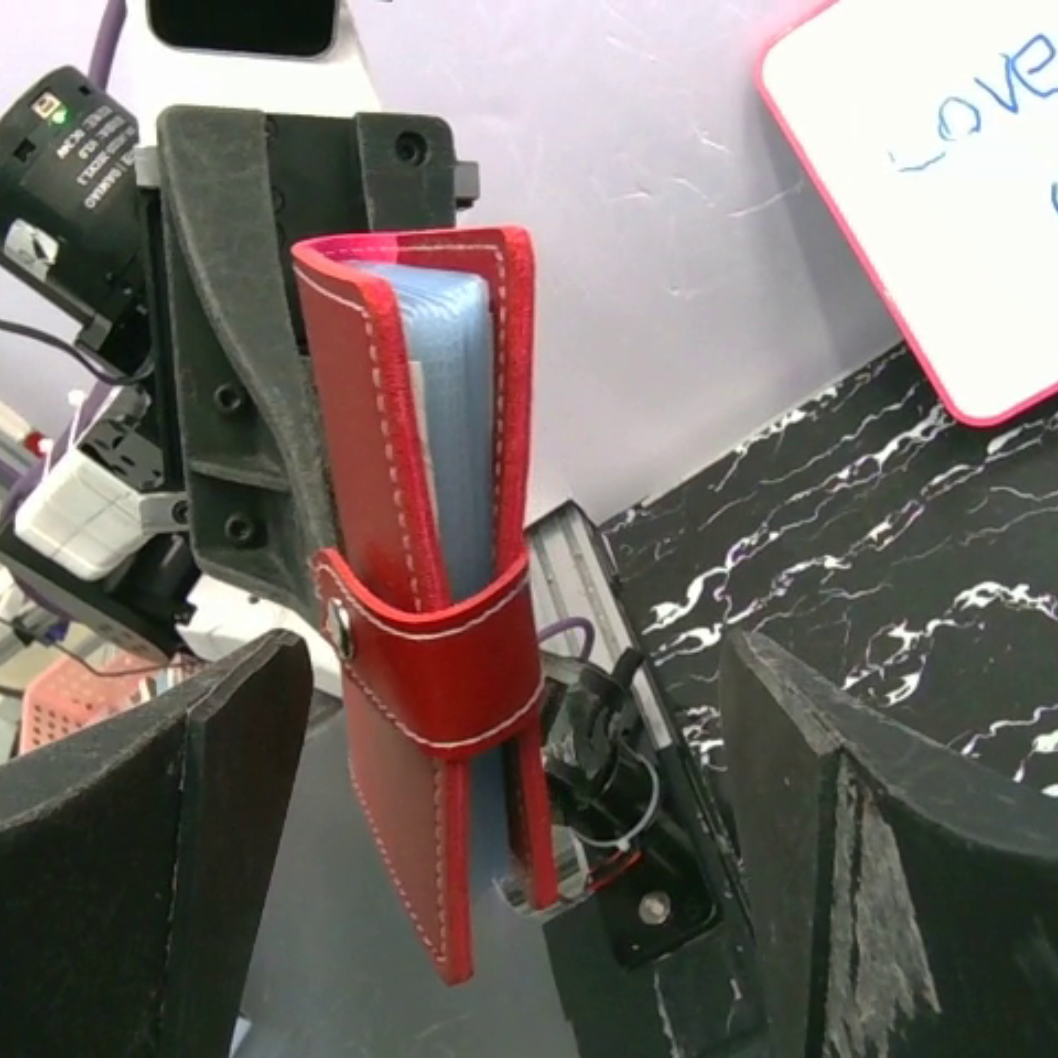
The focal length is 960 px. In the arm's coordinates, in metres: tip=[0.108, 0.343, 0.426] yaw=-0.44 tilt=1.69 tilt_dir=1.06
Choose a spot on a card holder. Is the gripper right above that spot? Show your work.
Card holder: at (444, 677)
Going straight down, the gripper lands at: (509, 651)
Gap right in the picture ~ 0.004 m
Gap up in the picture ~ -0.020 m
Picture right, in the arm's axes = (cos(yaw), sin(yaw)) = (cos(-0.44), sin(-0.44)) = (0.905, -0.426)
Picture up, in the arm's axes = (-sin(yaw), cos(yaw)) = (0.426, 0.905)
Move = gap right * picture right + gap up * picture up = 0.004 * (0.905, -0.426) + (-0.020) * (0.426, 0.905) = (-0.005, -0.020) m
New position = tip + move = (0.108, 0.343) + (-0.005, -0.020) = (0.103, 0.323) m
Length of the move = sqrt((-0.005)**2 + (-0.020)**2) = 0.021 m
Lined up (within 0.02 m)? 0.021 >= 0.02, so no
